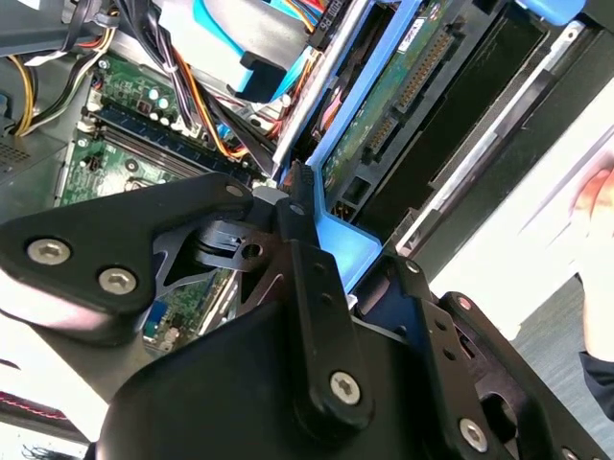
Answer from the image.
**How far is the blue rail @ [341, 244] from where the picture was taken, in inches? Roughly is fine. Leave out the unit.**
5

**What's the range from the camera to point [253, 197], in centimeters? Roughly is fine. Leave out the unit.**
12

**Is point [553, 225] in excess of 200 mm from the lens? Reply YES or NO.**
YES.

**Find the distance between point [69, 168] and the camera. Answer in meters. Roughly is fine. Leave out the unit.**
0.34

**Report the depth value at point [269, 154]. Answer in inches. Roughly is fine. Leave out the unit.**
10

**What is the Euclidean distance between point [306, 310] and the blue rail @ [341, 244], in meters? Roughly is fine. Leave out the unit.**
0.06

